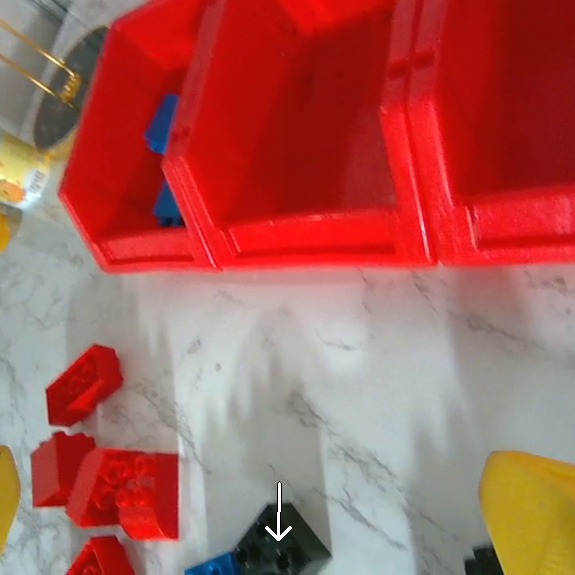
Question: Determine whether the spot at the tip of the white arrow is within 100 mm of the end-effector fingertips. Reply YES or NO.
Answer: NO.

